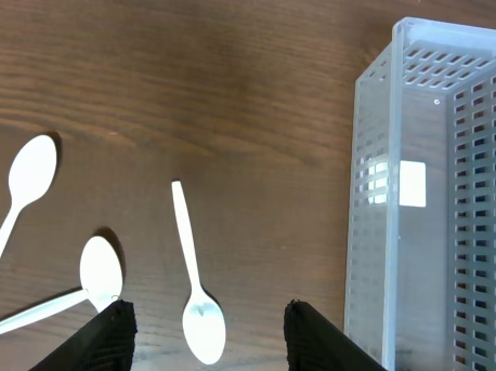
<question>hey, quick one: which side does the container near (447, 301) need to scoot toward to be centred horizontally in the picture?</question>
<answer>left</answer>
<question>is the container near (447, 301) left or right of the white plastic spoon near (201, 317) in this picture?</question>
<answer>right</answer>
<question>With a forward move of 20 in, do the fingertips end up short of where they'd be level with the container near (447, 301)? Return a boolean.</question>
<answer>false</answer>
